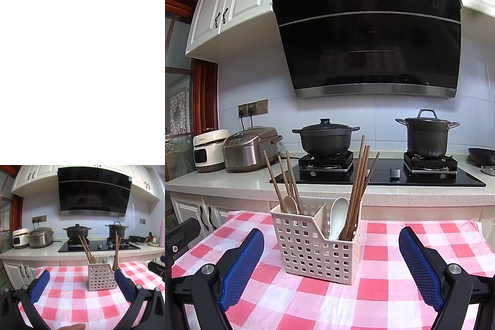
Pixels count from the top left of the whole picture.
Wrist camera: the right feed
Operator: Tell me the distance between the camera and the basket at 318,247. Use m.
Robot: About 0.296 metres.
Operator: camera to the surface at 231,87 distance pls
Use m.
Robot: Close to 1.210 metres.
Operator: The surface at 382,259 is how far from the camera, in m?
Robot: It's roughly 0.367 metres from the lens.
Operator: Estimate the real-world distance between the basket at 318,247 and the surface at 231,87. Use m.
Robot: About 1.379 metres apart.
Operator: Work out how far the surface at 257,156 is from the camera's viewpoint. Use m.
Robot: The camera is 0.892 metres from the surface at 257,156.
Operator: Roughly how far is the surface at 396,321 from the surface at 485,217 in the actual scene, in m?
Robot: I get 0.504 metres.
